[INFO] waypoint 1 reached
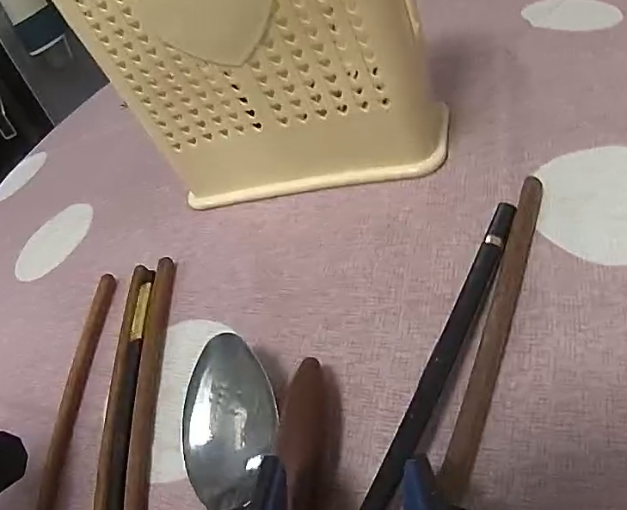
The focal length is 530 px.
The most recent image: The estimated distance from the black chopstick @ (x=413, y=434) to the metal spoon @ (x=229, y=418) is five centimetres.
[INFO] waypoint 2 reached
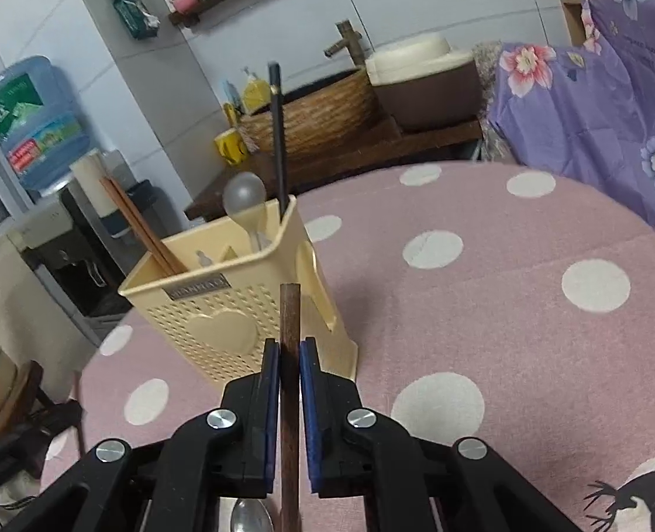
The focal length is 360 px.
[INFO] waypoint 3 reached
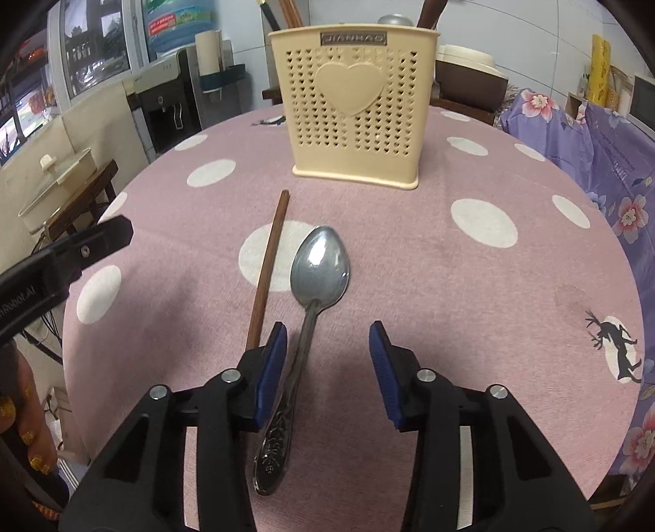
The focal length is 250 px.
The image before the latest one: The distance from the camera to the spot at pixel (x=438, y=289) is thirty-five centimetres.
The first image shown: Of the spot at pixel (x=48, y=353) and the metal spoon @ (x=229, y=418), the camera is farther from the spot at pixel (x=48, y=353).
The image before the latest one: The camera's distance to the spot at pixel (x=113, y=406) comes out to thirty-eight centimetres.
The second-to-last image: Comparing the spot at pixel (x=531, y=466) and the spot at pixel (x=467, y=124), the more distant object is the spot at pixel (x=467, y=124).
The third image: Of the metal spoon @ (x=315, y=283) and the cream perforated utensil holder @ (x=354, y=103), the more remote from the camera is the cream perforated utensil holder.
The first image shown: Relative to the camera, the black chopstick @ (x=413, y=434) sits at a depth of fourteen centimetres.
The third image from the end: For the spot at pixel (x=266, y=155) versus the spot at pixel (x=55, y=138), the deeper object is the spot at pixel (x=55, y=138).
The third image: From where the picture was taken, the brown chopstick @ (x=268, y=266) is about seventeen centimetres away.
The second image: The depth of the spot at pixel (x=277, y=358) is eleven centimetres.
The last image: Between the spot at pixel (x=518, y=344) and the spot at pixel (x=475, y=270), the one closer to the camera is the spot at pixel (x=518, y=344).
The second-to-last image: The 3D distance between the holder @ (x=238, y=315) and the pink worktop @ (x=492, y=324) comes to twenty-one centimetres.
